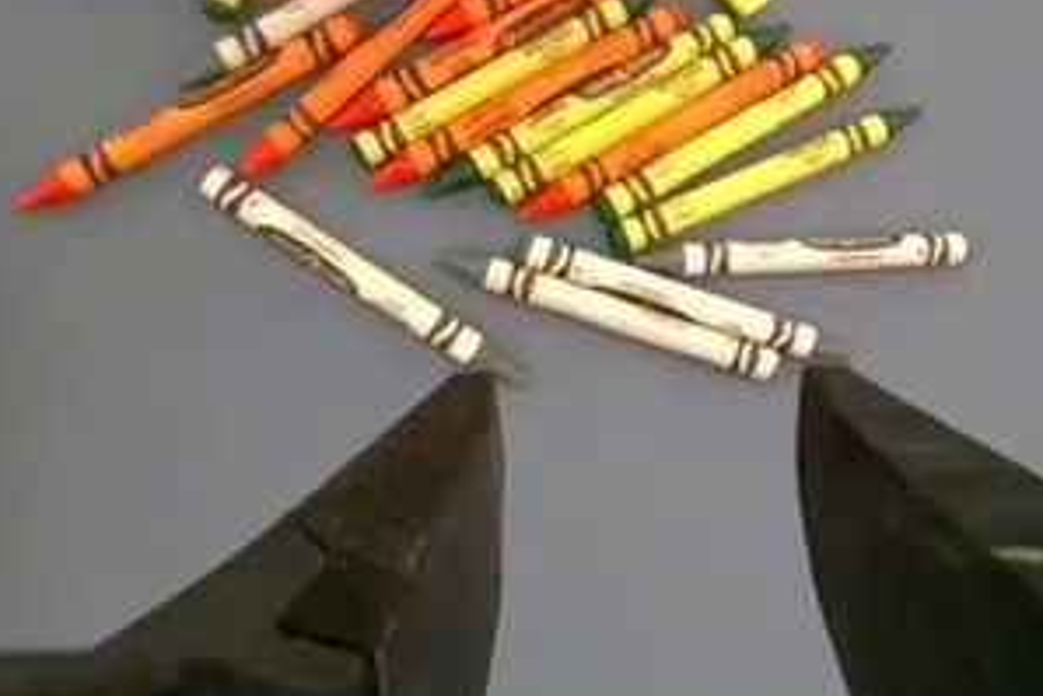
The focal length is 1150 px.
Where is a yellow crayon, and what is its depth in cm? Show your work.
Position in the image: (803, 162)
Endpoints: (613, 243), (919, 111)
Size in the image = sqrt((919 - 613)^2 + (243 - 111)^2) = 333 px
Physical size: about 9.1 cm
Distance from the camera = focal length * physical size / size in the image = 1150 * 9.1 / 333 = 31.4 cm
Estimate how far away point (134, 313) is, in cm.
27.4
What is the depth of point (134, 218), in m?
0.276
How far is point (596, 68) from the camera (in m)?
0.292
